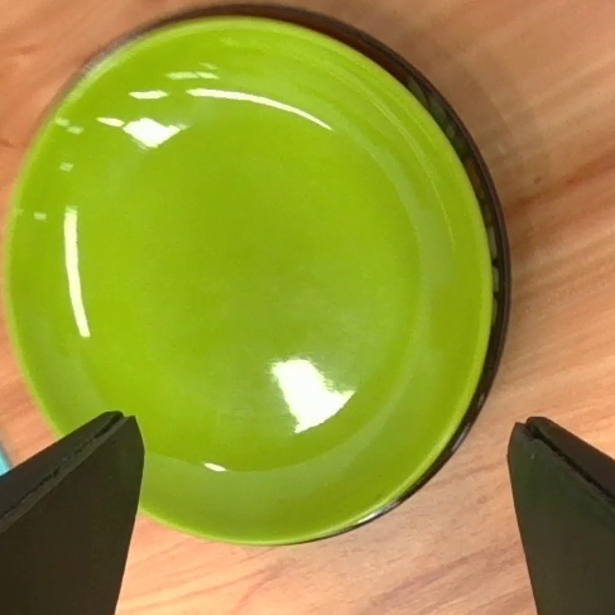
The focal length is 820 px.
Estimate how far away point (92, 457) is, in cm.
12.4
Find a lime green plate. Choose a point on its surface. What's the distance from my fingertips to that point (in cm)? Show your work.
Where the fingertips would meet: at (318, 433), depth ≈ 14.9 cm
Lime green plate: at (256, 283), depth ≈ 24.6 cm
Ahead = object depth - fingertip depth = 24.6 - 14.9 = 9.7 cm
Right of the fingertips ≈ -1.9 cm
Down from the fingertips ≈ -3.4 cm
Total distance = √(ahead² + right² + down²) = √(9.7² + (-1.9)² + (-3.4)²) = 10.5 cm
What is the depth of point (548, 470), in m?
0.122
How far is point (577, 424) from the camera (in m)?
0.233
